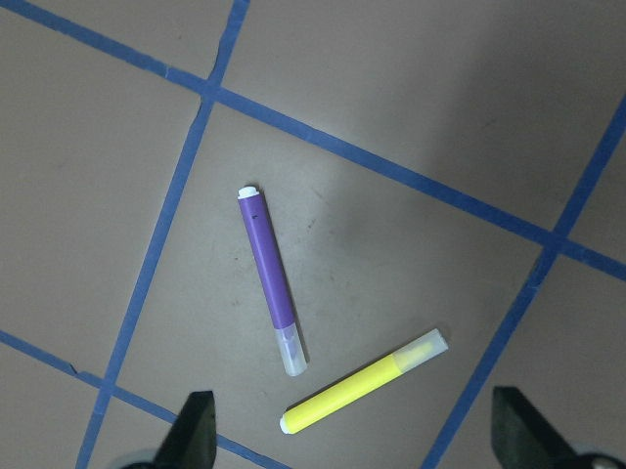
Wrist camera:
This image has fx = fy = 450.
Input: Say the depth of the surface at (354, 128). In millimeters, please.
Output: 290 millimeters
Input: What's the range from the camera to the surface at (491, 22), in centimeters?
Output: 26.9 centimeters
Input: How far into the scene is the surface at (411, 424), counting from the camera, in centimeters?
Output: 32.4 centimeters
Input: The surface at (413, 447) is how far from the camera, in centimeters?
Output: 32.8 centimeters
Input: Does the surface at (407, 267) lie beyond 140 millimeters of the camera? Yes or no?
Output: Yes
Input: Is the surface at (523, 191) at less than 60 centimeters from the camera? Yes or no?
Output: Yes
